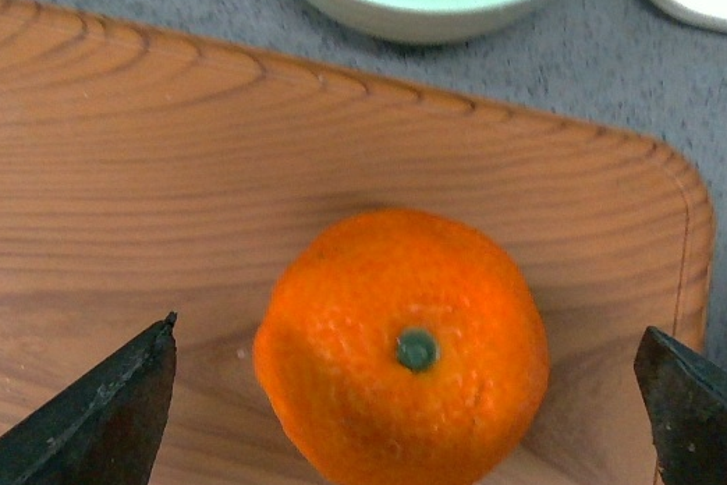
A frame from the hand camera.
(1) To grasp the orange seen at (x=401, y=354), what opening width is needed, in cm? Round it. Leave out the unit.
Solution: 6
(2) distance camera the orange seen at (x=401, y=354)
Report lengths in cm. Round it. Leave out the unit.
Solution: 11
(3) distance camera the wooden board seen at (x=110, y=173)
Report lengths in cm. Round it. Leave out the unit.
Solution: 19
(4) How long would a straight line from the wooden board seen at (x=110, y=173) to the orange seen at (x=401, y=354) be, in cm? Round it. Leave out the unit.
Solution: 13
